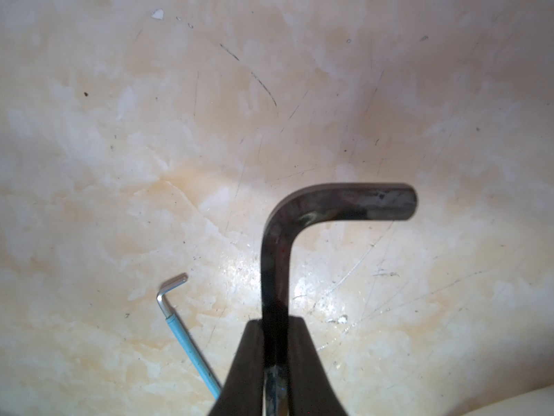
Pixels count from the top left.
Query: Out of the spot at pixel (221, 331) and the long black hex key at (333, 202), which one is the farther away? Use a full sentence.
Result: Between the long black hex key at (333, 202) and the spot at pixel (221, 331), the one that lies farther from the camera is the spot at pixel (221, 331).
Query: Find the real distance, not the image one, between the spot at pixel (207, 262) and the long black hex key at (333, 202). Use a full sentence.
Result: The spot at pixel (207, 262) and the long black hex key at (333, 202) sit about 5.0 inches from each other.
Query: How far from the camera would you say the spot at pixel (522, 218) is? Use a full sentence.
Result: From where the picture was taken, the spot at pixel (522, 218) is about 5.8 inches away.
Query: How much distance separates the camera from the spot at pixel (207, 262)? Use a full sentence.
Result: Relative to the camera, the spot at pixel (207, 262) sits at a depth of 6.6 inches.
